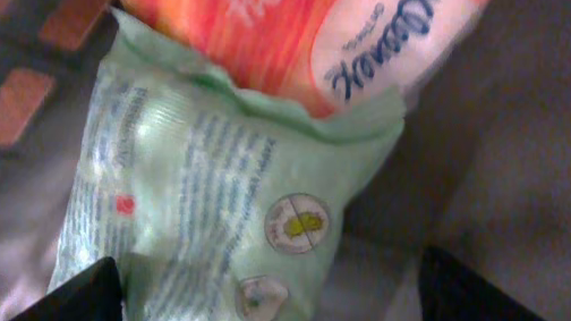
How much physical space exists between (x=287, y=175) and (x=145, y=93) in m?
0.036

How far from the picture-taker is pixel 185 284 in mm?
81

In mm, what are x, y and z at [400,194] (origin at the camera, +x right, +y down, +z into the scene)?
(31, 9, 102)

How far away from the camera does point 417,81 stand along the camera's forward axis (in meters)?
0.082

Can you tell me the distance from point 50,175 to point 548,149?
0.486ft

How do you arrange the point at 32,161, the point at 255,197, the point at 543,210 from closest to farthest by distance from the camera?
the point at 255,197, the point at 543,210, the point at 32,161

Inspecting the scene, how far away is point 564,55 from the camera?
9.4 cm

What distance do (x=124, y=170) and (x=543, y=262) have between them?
104 mm

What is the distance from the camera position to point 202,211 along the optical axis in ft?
0.252

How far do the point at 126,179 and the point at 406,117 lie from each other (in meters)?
0.073

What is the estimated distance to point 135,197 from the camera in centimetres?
8.2

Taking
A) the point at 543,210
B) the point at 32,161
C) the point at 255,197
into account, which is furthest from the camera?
the point at 32,161

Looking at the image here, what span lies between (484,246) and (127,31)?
0.105 metres

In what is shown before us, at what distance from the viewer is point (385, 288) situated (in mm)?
103

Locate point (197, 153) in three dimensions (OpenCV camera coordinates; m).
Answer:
(-0.018, -0.001, 0.074)

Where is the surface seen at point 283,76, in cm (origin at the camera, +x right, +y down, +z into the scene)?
(-0.1, -1.9, 8.4)

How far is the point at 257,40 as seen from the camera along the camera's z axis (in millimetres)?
85

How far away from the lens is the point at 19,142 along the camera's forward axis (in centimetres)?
10.9

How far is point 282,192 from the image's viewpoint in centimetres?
7.3

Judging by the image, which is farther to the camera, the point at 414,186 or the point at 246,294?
the point at 414,186

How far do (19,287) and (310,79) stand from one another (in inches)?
5.09

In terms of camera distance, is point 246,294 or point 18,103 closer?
point 246,294
